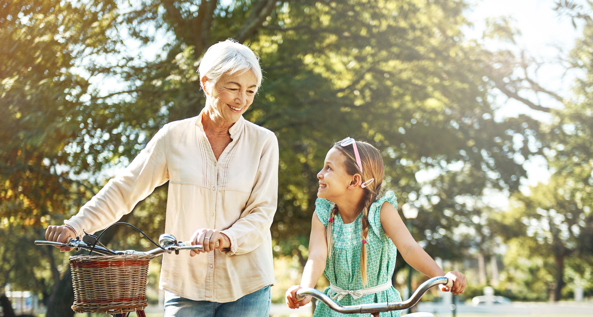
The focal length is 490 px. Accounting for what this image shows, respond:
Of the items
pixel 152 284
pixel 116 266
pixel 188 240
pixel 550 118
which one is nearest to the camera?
pixel 116 266

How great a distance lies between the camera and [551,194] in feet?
98.9

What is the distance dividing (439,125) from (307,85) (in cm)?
396

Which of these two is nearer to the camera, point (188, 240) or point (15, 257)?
point (188, 240)

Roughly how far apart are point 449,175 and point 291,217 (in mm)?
6184

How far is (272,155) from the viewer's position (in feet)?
8.76

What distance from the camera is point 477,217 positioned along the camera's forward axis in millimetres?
23281

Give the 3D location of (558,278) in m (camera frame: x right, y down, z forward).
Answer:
(18.23, 8.36, 34.41)

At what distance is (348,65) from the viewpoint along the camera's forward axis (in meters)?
13.3

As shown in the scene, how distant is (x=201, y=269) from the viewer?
239 cm

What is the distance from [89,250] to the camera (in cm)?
215

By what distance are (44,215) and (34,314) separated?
693 cm

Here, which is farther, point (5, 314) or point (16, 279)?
point (16, 279)

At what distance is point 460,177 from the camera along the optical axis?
18.2 meters

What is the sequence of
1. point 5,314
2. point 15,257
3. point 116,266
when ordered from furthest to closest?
point 15,257 > point 5,314 > point 116,266

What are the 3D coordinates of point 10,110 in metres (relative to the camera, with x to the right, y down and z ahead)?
(-4.46, -0.74, 7.72)

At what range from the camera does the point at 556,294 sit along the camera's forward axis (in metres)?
35.6

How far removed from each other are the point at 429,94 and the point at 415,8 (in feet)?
7.46

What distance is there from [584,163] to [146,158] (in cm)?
1386

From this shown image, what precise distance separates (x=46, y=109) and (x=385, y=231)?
22.2ft

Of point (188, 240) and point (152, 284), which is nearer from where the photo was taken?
point (188, 240)

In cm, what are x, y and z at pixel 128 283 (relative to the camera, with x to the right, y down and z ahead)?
(-70, 52, 205)

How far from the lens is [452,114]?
44.4 feet
